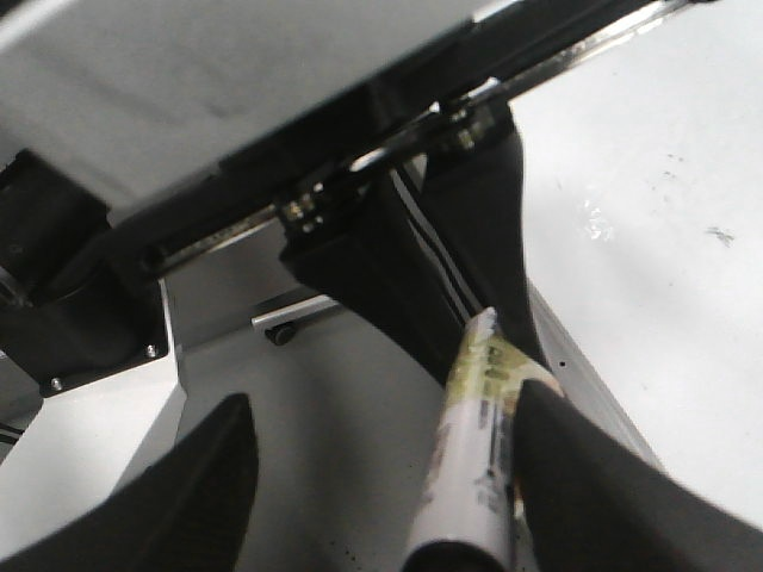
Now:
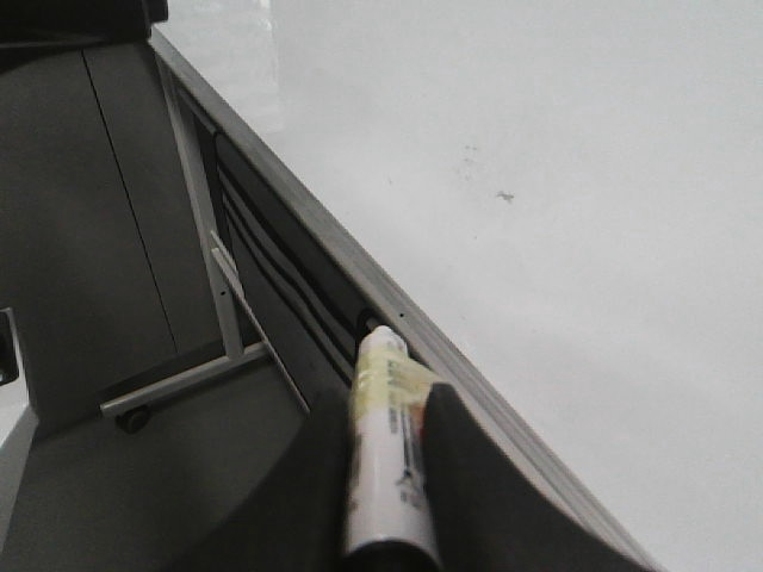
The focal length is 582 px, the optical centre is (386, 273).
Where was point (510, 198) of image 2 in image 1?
[728, 239]
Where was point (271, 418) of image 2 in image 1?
hidden
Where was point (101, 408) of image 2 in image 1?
[253, 322]
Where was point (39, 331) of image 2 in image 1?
[199, 253]
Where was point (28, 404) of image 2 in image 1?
[177, 382]
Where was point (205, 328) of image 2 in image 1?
hidden
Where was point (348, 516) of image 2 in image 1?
on the gripper
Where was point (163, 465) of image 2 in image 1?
[306, 379]
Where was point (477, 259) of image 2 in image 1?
[671, 313]
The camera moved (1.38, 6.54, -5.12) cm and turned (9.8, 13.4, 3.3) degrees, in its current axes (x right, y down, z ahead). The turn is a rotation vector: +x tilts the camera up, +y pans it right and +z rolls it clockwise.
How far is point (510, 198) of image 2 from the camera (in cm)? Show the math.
In image 1: (728, 239)
Lens distortion: small
Corrected for the turn = (728, 239) rotated by (-9.8, -13.4, -3.3) degrees = (565, 324)
Disparity in y = 324 - 198 = 126 px
Pixels from centre = 324 - 273 = 51 px
Depth = (focal length * move down - pixels from centre * move ahead) / disparity = (582 * 6.54 - 51 * (-5.12)) / 126 = (3806.28 - (-261.12)) / 126 = 4067.4 / 126 = 32.3 cm
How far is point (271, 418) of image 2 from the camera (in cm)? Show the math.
In image 1: hidden, so can't triangulate
Depth by eye ~ 125.2 cm
